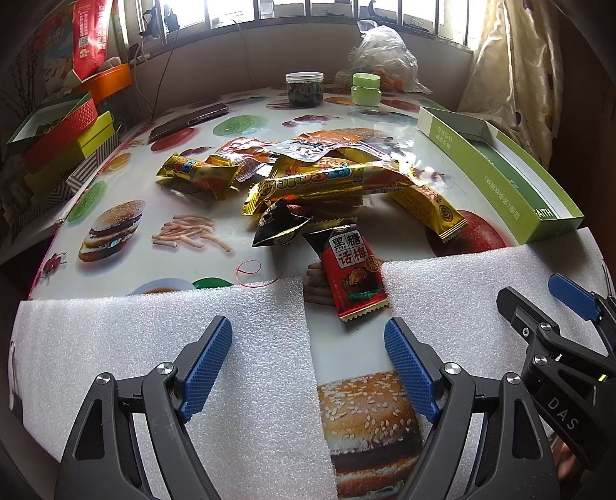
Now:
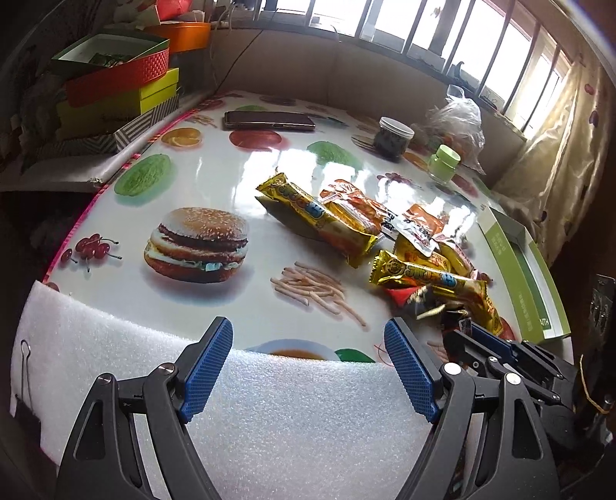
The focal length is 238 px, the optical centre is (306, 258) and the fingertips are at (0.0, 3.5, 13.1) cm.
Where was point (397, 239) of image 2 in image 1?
[277, 160]
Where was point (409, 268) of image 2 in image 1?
[280, 181]
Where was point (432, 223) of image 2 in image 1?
[339, 139]
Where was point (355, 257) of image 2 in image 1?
[222, 190]
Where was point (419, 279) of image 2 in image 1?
[296, 187]
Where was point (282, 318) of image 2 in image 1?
[154, 264]
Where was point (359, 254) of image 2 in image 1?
[225, 186]
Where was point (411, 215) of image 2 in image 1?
[306, 138]
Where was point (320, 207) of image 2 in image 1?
[191, 163]
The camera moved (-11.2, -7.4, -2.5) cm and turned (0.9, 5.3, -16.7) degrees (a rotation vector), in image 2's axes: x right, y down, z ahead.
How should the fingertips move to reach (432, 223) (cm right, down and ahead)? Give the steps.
Match in image 1: (339, 139)
Lens distortion: too large to triangulate
Depth: about 27.1 cm
Right of the camera: about 16.2 cm
Down from the camera: about -4.5 cm
From the fingertips = (right, down, depth) - fingertips = (16.2, -4.5, 27.1) - (0.0, 3.5, 13.1) = (16.2, -8.0, 14.0) cm
Between the fingers? no
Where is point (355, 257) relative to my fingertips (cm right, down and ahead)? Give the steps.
Match in image 1: (222, 190)
Lens distortion: small
Corrected for the turn = (222, 190) rotated by (-0.9, -5.3, 16.7) degrees = (221, 167)
Shift in x = 221 - 355 = -134 px
Pixels from centre = 221 - 306 = -85 px
Depth = (focal length * move right - pixels from centre * move ahead) / shift = (238 * (-11.2) - (-85) * (-2.5)) / (-134) = (-2665.6 - 212.5) / (-134) = -2878.1 / (-134) = 21.5 cm
Right of the camera = (x - centre x) * depth / focal length = (355 - 306) * 21.5 / 238 = 4.4 cm
Down from the camera = (y - centre y) * depth / focal length = (257 - 258) * 21.5 / 238 = -0.1 cm
From the fingertips = (right, down, depth) - fingertips = (4.4, -0.1, 21.5) - (0.0, 3.5, 13.1) = (4.4, -3.6, 8.4) cm
Between the fingers? no
